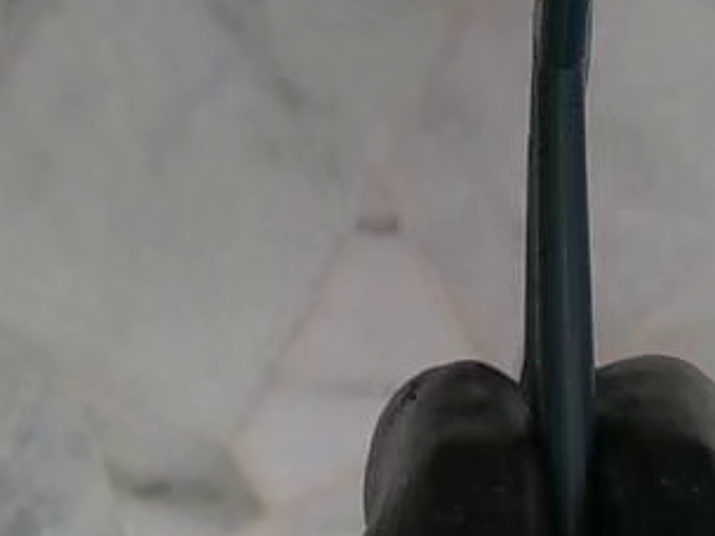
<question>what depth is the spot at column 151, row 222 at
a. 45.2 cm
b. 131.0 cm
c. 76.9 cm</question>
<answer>c. 76.9 cm</answer>
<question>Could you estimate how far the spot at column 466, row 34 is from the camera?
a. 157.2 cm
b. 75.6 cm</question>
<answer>b. 75.6 cm</answer>
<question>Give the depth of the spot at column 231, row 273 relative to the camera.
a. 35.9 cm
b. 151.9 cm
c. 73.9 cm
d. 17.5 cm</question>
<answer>c. 73.9 cm</answer>
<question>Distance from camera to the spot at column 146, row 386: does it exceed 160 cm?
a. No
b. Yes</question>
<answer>a. No</answer>
